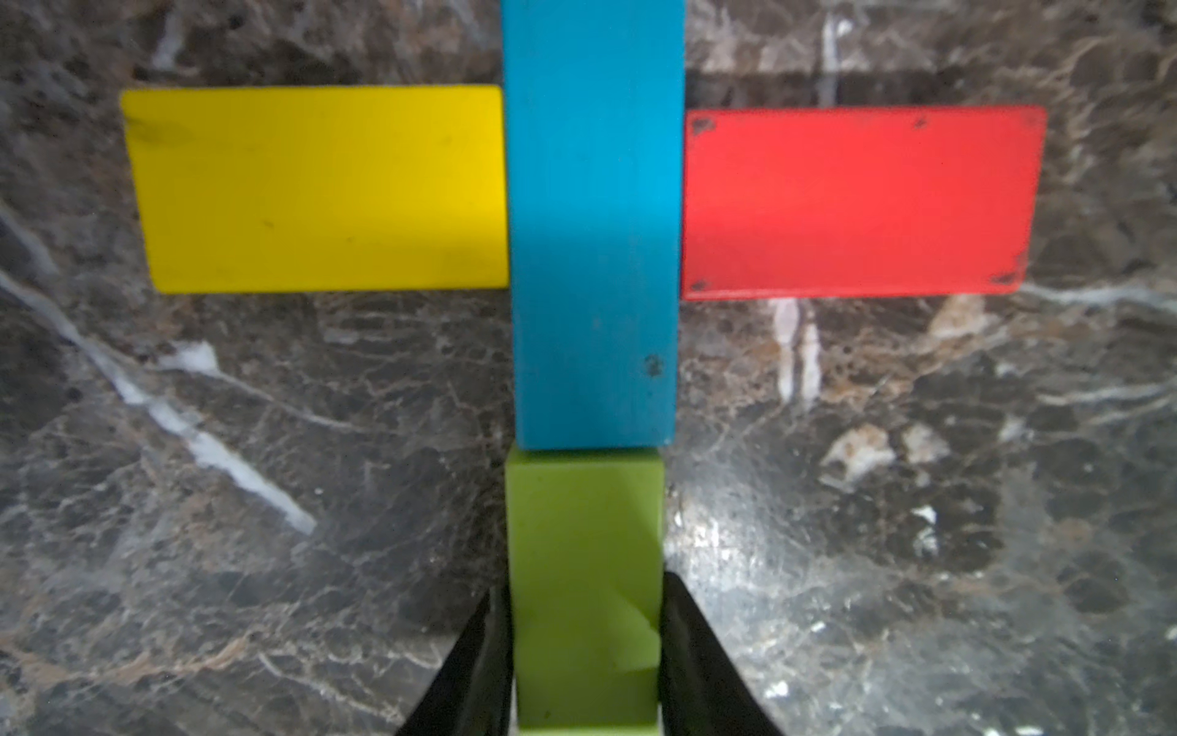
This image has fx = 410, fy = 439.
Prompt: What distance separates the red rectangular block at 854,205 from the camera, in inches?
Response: I'd estimate 2.7 in.

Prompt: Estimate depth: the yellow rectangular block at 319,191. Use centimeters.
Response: Around 6.7 cm.

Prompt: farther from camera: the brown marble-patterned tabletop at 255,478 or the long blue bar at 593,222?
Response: The brown marble-patterned tabletop is deeper.

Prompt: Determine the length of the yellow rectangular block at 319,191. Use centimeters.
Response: It's about 6.0 cm long.

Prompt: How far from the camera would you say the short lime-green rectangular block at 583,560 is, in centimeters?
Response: That's 7.9 cm.

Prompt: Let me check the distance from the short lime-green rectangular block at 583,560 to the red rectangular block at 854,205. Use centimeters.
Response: I'd say 7.6 cm.

